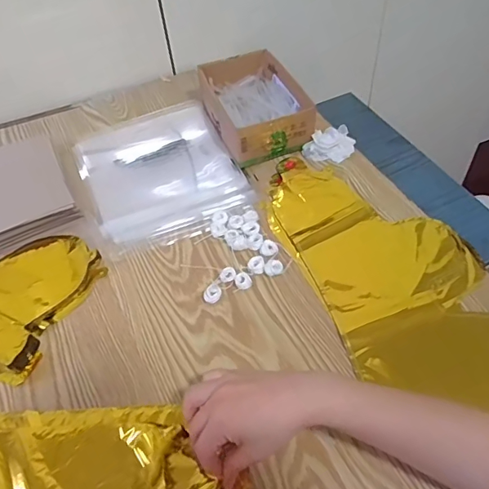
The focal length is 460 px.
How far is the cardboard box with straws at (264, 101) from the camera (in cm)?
70.1
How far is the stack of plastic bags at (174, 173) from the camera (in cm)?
68.4
